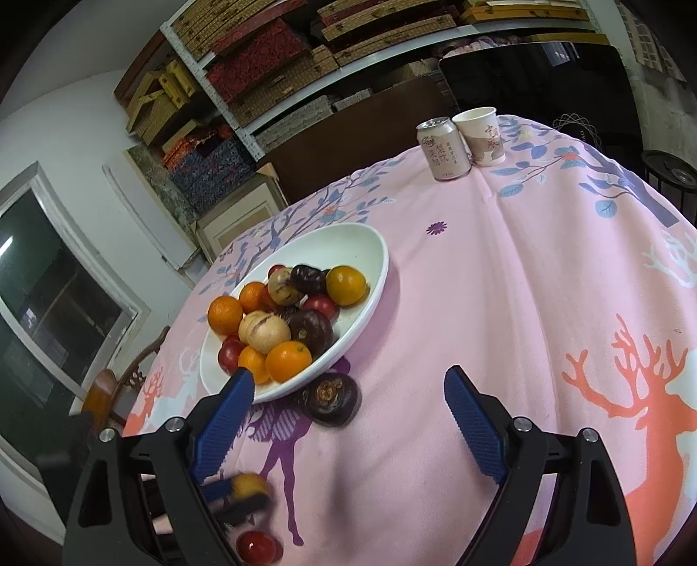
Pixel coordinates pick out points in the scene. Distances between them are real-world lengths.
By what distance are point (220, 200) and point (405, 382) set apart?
1.55 meters

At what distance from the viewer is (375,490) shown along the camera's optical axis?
0.14 m

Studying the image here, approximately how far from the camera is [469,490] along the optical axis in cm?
10.9

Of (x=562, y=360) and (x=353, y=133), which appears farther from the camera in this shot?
(x=353, y=133)

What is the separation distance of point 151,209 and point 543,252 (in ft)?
5.54

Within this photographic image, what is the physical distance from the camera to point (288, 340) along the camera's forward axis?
0.748ft

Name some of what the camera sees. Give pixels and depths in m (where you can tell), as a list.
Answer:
- white bowl (375,261)
- red fruit (256,547)
- dark purple fruit (332,399): 0.181 m

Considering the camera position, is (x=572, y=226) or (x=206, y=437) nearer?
(x=206, y=437)

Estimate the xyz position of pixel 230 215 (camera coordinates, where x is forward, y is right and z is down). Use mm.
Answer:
(1268, -635, -434)

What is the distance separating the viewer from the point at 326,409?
0.18 m

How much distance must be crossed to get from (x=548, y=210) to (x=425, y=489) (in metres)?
0.27

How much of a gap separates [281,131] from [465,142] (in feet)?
3.33

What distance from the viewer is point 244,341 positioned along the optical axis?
27.2cm

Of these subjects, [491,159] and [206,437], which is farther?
[491,159]

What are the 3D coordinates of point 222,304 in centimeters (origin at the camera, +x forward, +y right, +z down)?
(27.5, -14.2, 0.7)

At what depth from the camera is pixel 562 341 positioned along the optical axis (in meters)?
0.13

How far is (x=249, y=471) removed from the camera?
188 mm

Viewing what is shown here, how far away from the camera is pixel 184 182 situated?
1293 mm
